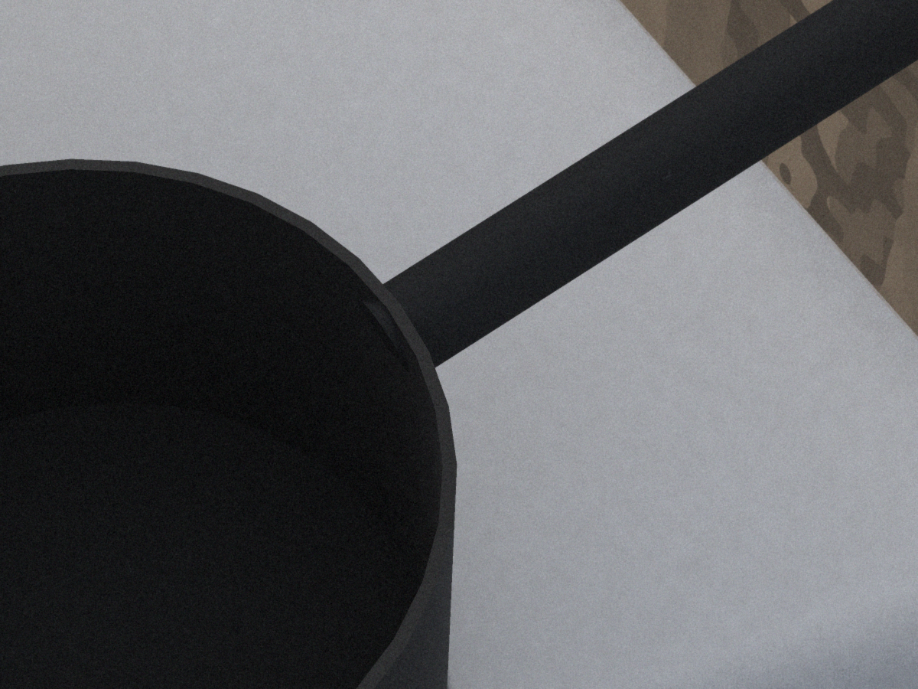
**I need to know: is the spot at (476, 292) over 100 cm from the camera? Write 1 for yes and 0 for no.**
0

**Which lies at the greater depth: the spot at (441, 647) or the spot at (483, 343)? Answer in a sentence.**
Seen from the camera, of the spot at (441, 647) and the spot at (483, 343) the further one is the spot at (483, 343).

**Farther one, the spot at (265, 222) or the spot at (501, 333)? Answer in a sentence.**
Of the spot at (265, 222) and the spot at (501, 333), the camera is farther from the spot at (501, 333).

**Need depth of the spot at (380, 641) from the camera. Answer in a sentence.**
From the viewpoint of this photo, the spot at (380, 641) is 65.3 cm away.

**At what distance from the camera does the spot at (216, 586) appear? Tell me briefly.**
The camera depth at the spot at (216, 586) is 66.2 cm.

